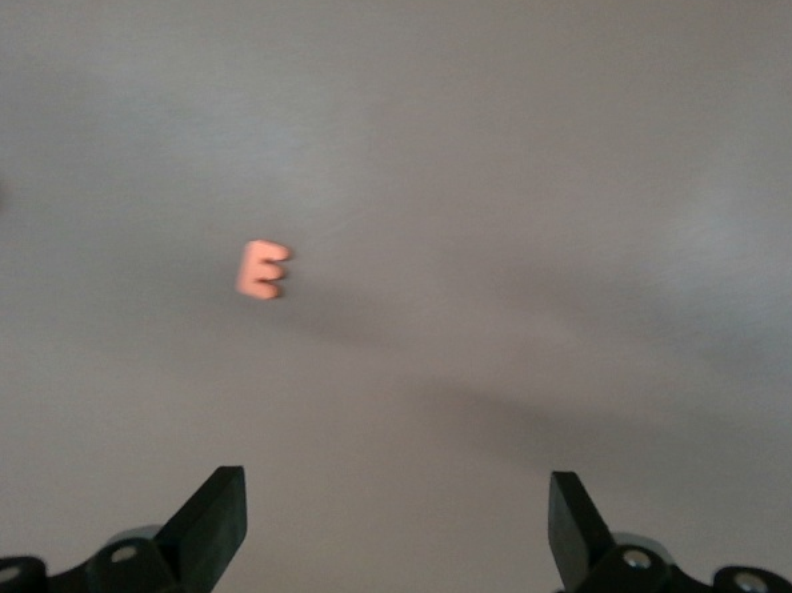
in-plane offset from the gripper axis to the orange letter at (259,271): 9.0 centimetres to the left / 6.7 centimetres up
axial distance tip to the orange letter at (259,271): 14.3 centimetres
